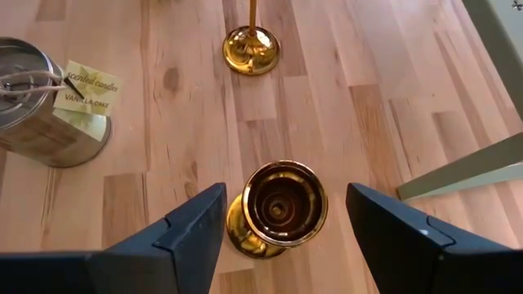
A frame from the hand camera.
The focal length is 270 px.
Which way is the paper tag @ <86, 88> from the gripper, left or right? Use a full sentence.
To center on the paper tag @ <86, 88>, the arm must translate left.
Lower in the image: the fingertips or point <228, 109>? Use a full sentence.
In the image, the fingertips appear lower than point <228, 109>.
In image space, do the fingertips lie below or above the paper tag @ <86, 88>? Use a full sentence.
The fingertips appear below the paper tag @ <86, 88> in the picture.
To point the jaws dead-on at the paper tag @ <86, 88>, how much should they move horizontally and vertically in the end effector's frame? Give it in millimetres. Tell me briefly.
Shift 151 millimetres to the left and 26 millimetres up.
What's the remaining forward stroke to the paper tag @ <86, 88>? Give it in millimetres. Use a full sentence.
In the pointing direction, the distance still to close between the jaws and the paper tag @ <86, 88> is 110 millimetres.
